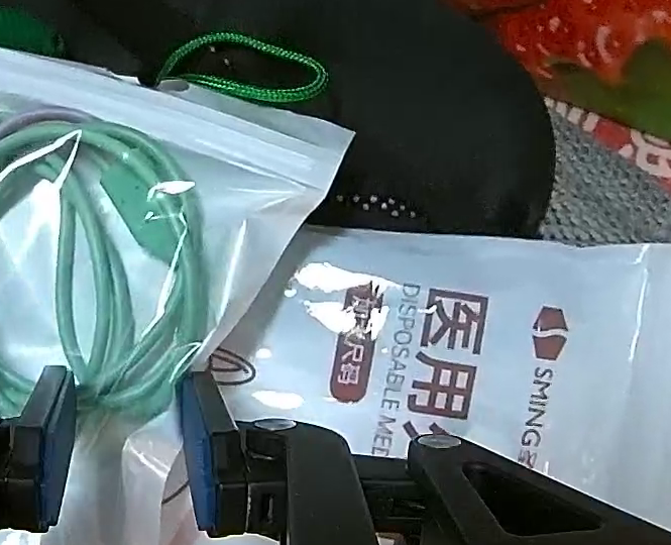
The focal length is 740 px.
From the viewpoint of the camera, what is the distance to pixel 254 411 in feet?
0.632

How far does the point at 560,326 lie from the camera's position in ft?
0.615

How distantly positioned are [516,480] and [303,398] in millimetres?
111

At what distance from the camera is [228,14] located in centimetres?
21.3

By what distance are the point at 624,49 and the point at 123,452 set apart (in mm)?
172

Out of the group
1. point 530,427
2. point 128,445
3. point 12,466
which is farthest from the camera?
point 530,427

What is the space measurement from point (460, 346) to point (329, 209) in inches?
2.23

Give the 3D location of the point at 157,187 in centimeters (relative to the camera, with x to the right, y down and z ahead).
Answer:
(-3.7, -1.8, 15.3)

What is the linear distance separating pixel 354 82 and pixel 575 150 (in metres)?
0.070

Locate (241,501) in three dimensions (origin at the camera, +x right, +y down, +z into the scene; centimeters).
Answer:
(-1.1, 3.0, 9.5)

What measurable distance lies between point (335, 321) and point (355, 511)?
0.382 feet

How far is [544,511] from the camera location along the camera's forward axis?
0.081 metres

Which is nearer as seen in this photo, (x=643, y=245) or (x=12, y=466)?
(x=12, y=466)

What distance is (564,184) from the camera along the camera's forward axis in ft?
0.681

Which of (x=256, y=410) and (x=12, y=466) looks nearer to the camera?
(x=12, y=466)

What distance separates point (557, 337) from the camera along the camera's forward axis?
187mm

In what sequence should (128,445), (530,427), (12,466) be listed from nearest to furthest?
(12,466) → (128,445) → (530,427)

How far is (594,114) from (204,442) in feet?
0.616

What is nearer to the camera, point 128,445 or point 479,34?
point 128,445

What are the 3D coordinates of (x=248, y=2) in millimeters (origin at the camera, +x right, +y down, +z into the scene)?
(-23, -78, 209)

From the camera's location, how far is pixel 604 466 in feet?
0.594

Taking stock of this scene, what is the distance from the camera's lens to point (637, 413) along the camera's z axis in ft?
0.597

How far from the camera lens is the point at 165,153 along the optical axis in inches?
6.07
